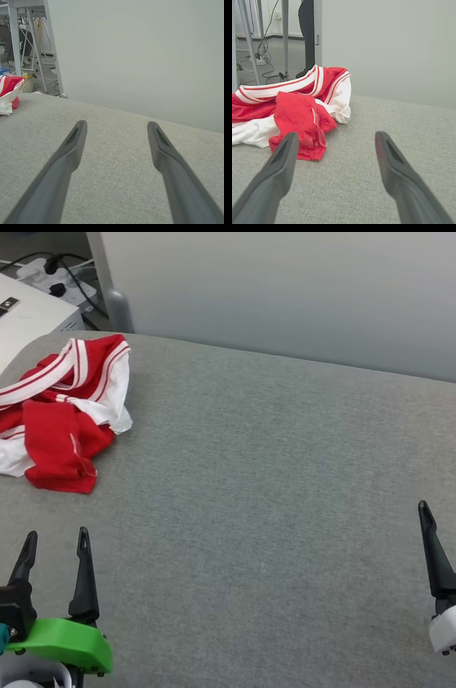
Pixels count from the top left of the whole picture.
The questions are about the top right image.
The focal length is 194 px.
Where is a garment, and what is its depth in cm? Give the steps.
Pixel: (291, 108)
Edge pixels: (275, 122), (328, 131)
Span in the image = sqrt((328 - 275)^2 + (131 - 122)^2) = 54 px
True span: about 7.9 cm
Distance from the camera = focal length * true span / span in the image = 194 * 7.9 / 54 = 28.4 cm
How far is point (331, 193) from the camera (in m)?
0.225
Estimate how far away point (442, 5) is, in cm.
49.0
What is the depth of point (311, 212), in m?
0.207
